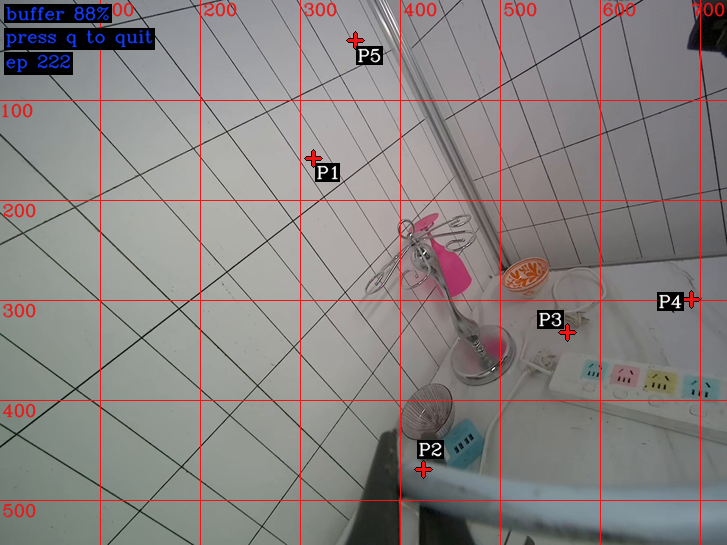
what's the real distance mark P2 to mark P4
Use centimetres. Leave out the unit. 65.7
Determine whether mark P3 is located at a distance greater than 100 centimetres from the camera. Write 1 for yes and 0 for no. 0
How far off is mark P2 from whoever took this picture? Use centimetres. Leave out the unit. 7.1
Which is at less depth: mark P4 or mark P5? mark P4
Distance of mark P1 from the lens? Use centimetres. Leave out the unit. 60.1
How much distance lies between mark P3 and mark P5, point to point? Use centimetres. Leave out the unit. 72.5
